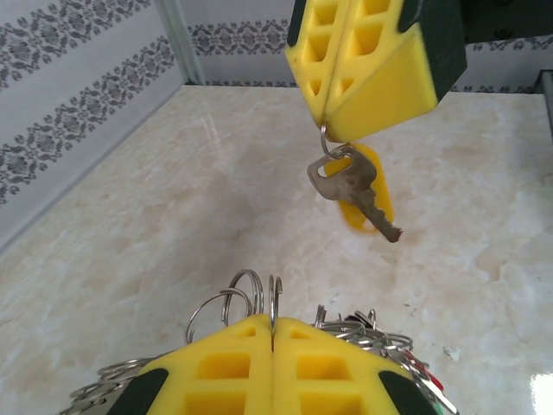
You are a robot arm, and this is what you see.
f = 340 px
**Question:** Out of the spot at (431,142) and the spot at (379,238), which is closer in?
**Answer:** the spot at (379,238)

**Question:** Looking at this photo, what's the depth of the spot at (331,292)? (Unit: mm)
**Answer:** 361 millimeters

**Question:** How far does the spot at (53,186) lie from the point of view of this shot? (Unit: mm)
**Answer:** 597 millimeters

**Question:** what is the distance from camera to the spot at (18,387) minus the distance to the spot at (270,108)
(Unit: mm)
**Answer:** -304 millimeters

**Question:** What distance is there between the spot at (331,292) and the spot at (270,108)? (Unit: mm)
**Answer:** 413 millimeters

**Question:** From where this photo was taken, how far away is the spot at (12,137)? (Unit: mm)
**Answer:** 530 millimeters

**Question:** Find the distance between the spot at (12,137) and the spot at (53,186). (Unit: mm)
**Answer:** 102 millimeters

